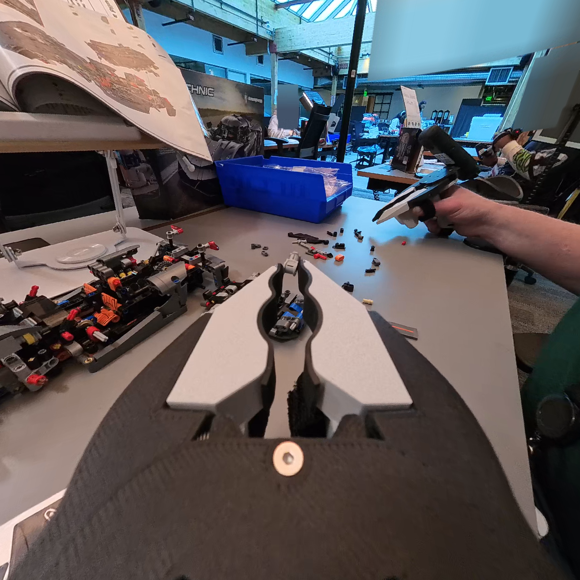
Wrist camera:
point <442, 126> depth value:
4734mm
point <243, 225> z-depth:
522mm
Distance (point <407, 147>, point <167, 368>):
2139mm
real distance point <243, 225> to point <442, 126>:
6039mm
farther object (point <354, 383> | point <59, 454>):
Point <59, 454>
